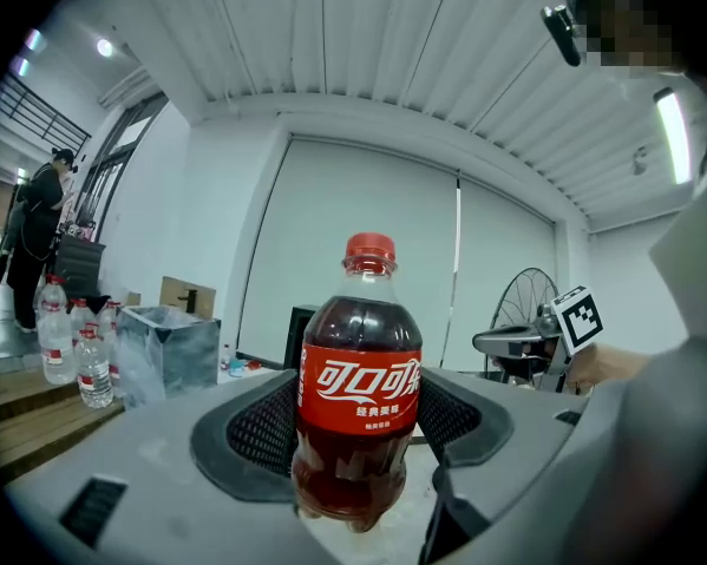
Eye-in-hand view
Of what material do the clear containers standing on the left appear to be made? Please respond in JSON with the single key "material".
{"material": "plastic"}

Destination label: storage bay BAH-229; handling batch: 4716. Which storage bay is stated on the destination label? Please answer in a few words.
Storage bay BAH-229.

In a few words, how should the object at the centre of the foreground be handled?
Grip gently, keep upright, avoid shaking.

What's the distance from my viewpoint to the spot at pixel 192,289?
Around 100 cm.

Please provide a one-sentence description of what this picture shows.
A bottle of cola with a red label stands between the grey jaws of a gripper in a white-walled room, with clear bottles, a bin and a person in dark clothing at the left.

